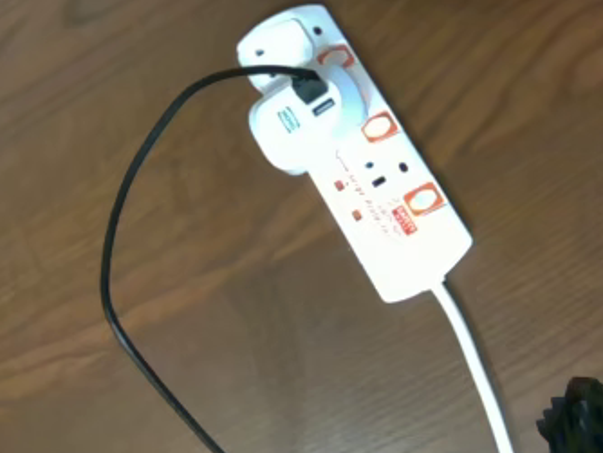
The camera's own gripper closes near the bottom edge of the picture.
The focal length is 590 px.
In order to align with the white adapter seen at column 331, row 136, should the arm translate left or right? Reply in plain English.
Answer: right
Tool tip moves 10 cm along its heading. Still short of the white adapter seen at column 331, row 136 afterwards?
Answer: yep
